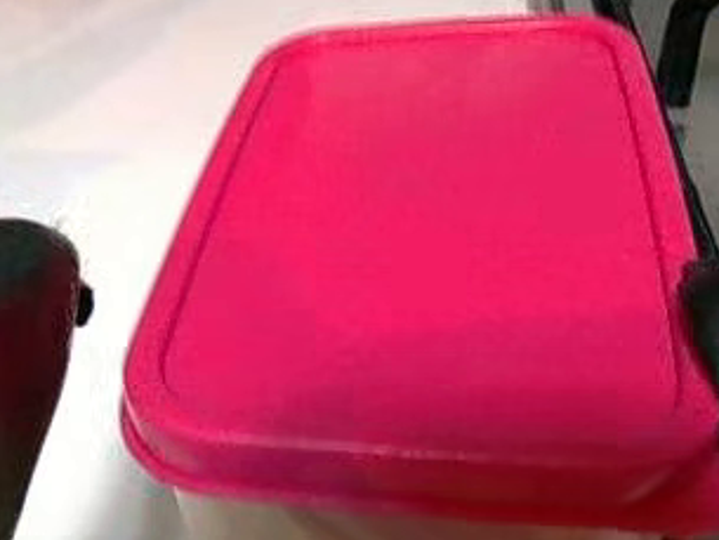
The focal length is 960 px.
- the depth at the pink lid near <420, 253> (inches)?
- around 4.7 in
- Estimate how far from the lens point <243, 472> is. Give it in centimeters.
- around 9.8 cm
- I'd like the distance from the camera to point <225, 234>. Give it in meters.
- around 0.124 m
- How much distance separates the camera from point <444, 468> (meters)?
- around 0.094 m
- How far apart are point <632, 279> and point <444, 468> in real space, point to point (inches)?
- around 1.3 in
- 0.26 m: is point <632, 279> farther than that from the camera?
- no
